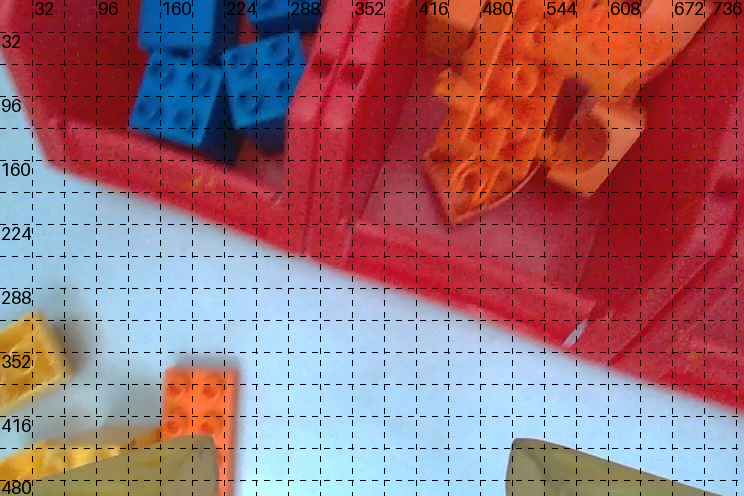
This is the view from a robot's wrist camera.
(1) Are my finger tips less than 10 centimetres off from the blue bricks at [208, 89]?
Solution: No.
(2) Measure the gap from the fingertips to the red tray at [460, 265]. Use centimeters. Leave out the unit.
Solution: 9.8
